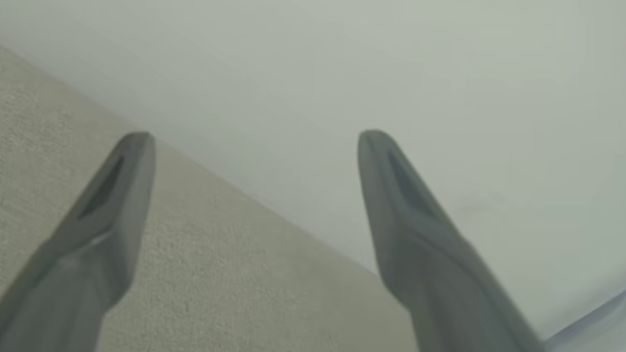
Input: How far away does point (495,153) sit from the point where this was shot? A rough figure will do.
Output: The depth is 87 centimetres.
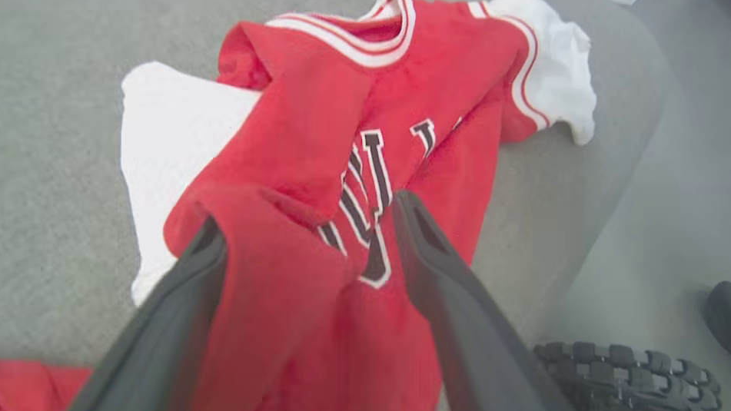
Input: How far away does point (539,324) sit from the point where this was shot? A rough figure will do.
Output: The depth is 23 centimetres.
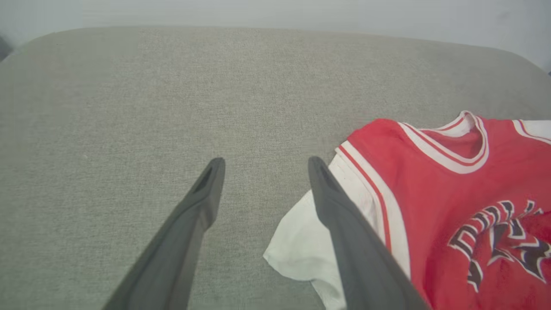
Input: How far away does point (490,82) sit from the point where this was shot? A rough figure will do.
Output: The depth is 36 centimetres.
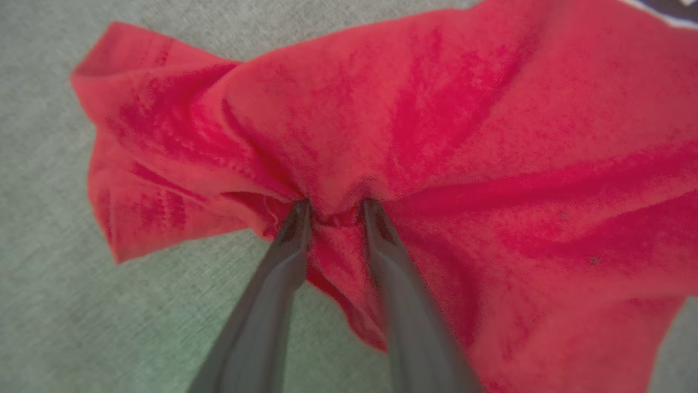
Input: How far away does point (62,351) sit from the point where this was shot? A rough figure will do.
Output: The depth is 8 centimetres.
